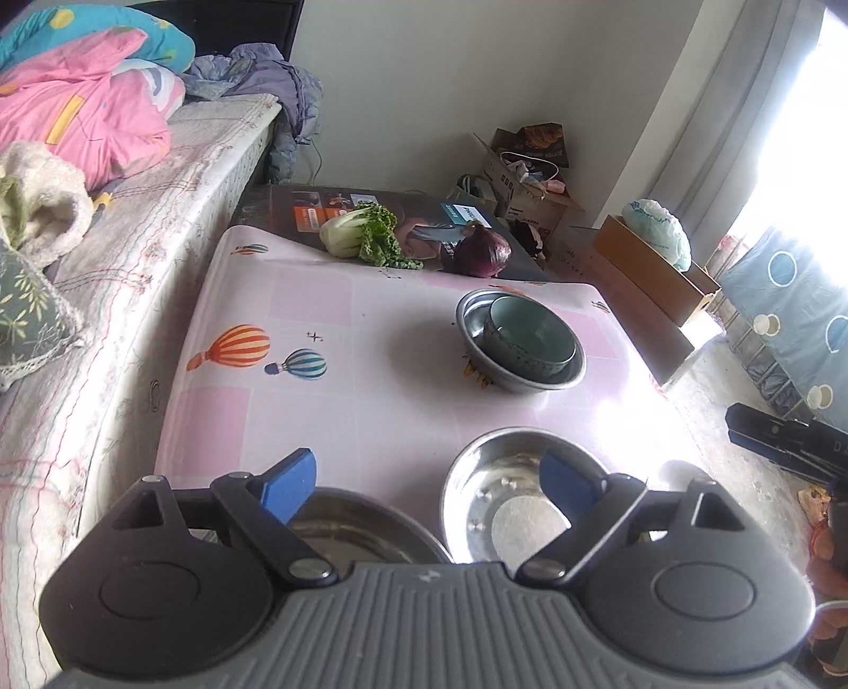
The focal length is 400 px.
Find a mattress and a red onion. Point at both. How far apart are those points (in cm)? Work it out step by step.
Mattress: pixel (107, 379), depth: about 26.6 cm
Red onion: pixel (481, 254), depth: about 65.7 cm
Difference across the image: about 42.6 cm
Depth difference = 65.7 - 26.6 = 39.1 cm
Total distance = sqrt(difference across the image^2 + depth difference^2) = sqrt(42.6^2 + 39.1^2) = 57.8 cm
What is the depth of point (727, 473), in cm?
121.9
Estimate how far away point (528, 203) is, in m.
1.64
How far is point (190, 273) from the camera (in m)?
0.58
